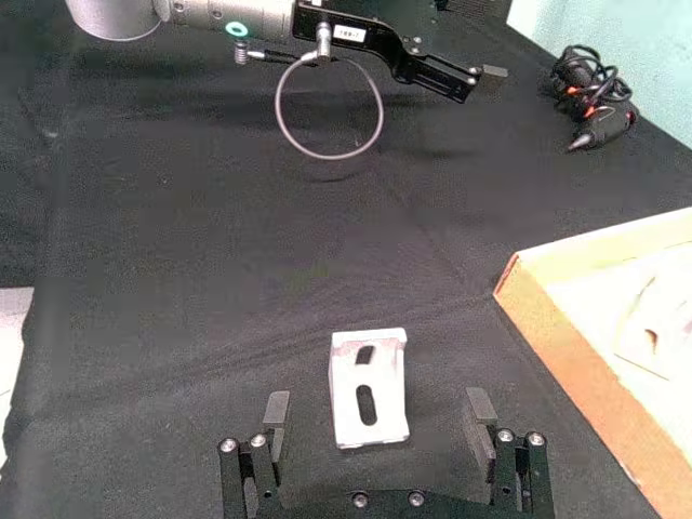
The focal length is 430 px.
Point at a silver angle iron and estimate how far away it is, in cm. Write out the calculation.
Location: (370, 387)
Edges: (367, 329), (370, 444)
Span in pixels = sqrt((370 - 367)^2 + (444 - 329)^2) = 115 px
True span: about 5.5 cm
Distance from the camera = focal length * true span / span in pixels = 430 * 5.5 / 115 = 20.6 cm
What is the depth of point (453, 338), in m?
0.25
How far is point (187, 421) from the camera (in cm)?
20.4
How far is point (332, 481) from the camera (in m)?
0.19
